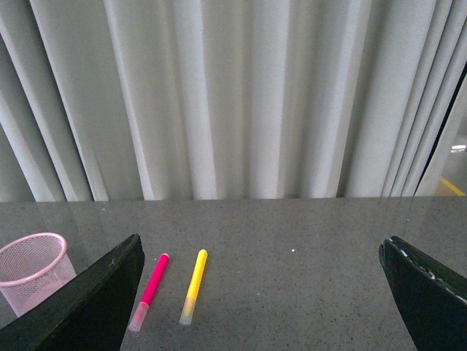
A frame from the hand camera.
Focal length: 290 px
Q: Find the gripper-frame vertical offset from the pointing axis to the pink pen @ x=143, y=306. (in cm) Leave out the unit. Use signs: + is up.
A: -28.5
Q: Along the line the hand is pointing, how far ahead of the fingertips does the pink pen @ x=143, y=306 lie, in cm? Leave out the unit.
A: 18.3
Q: Checking alignment with the pink pen @ x=143, y=306: does the arm go left or right?
A: left
